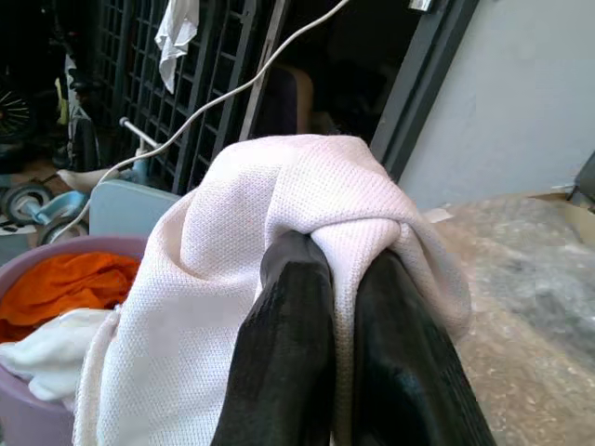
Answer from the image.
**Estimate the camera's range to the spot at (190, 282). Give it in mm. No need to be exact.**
From where the picture was taken, the spot at (190, 282) is about 107 mm away.

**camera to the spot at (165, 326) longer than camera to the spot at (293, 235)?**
Yes.

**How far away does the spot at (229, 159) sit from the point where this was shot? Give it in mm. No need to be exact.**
In camera coordinates, the spot at (229, 159) has a depth of 110 mm.

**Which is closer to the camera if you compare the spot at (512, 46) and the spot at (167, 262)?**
In the depth comparison of the spot at (512, 46) and the spot at (167, 262), the closer one is the spot at (167, 262).

